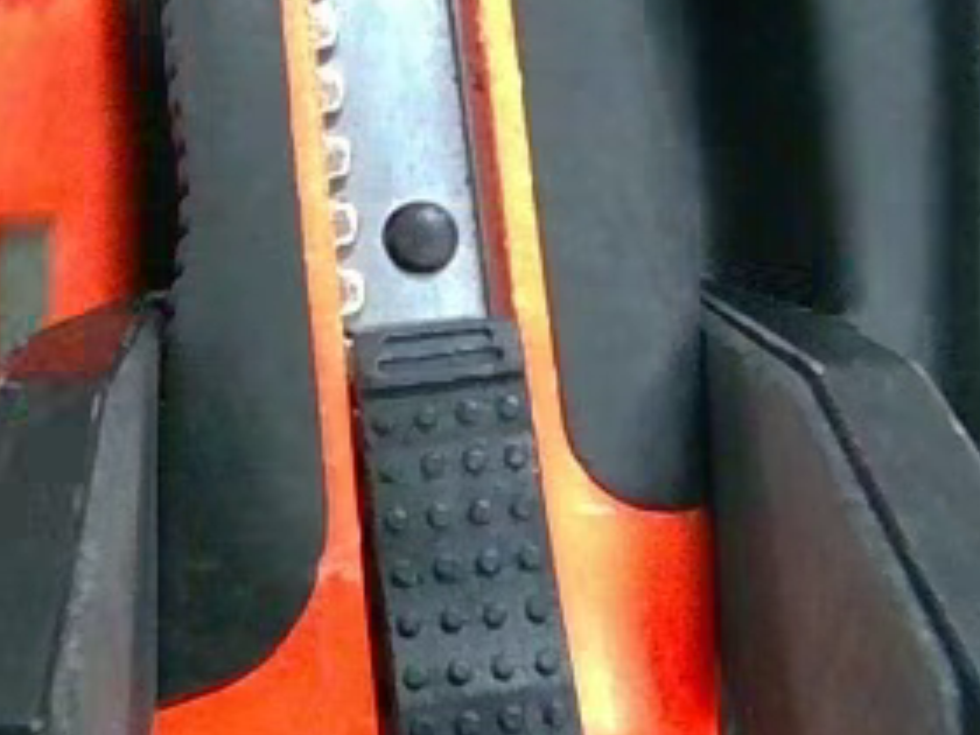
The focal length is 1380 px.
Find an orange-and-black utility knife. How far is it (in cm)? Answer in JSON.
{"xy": [435, 547], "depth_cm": 9.0}
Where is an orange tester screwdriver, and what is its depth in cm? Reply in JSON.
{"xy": [22, 180], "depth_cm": 10.5}
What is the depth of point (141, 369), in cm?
9.1
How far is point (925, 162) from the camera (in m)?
0.100
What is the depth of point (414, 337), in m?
0.094
